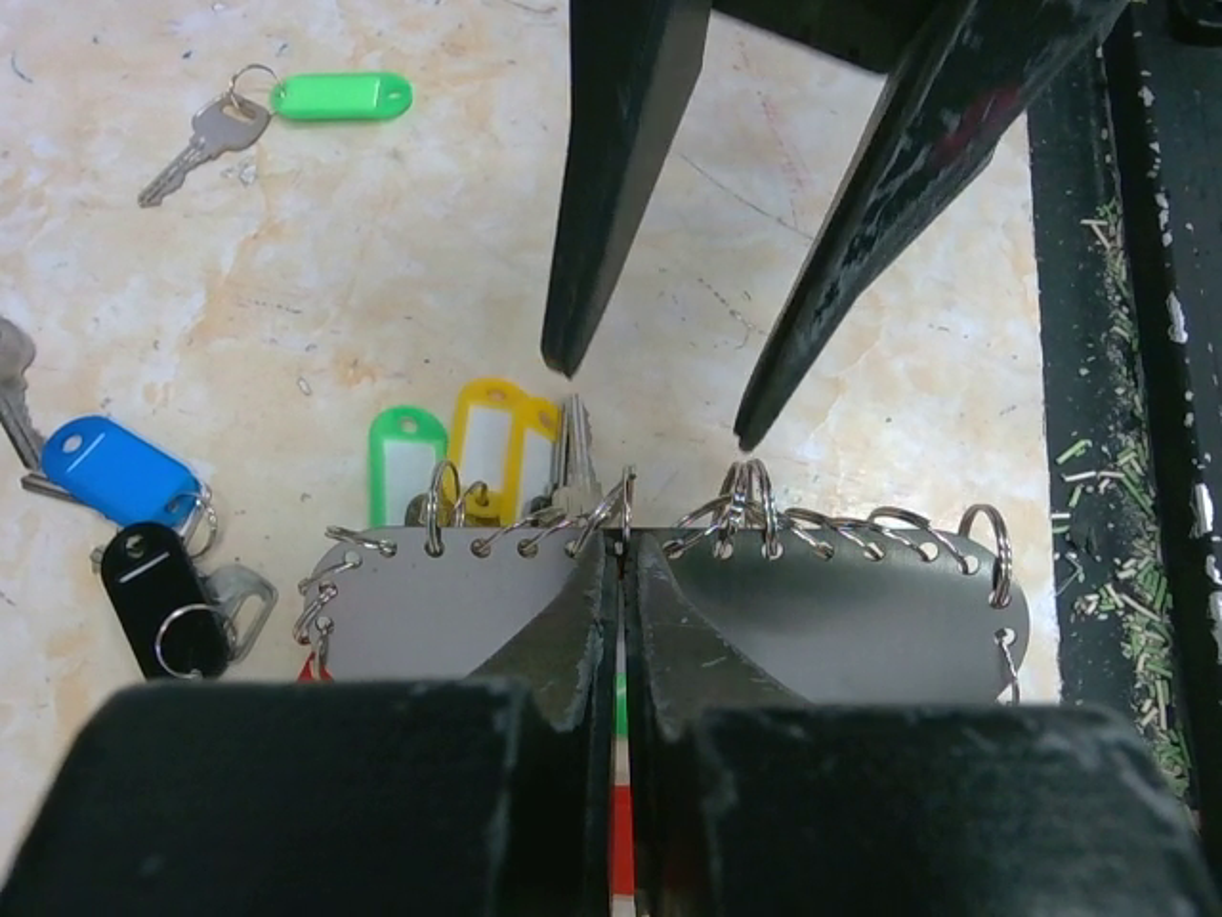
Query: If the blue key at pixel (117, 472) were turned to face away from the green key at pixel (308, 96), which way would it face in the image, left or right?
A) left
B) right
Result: A)
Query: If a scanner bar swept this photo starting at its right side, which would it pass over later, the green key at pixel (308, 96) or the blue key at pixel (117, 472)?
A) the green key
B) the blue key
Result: B)
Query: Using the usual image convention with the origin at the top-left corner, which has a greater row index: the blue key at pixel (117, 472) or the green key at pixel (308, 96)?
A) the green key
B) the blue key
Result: B)
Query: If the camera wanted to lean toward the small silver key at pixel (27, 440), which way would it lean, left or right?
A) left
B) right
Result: A)
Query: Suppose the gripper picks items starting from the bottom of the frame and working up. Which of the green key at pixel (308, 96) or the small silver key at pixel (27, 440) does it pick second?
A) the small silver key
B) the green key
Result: B)
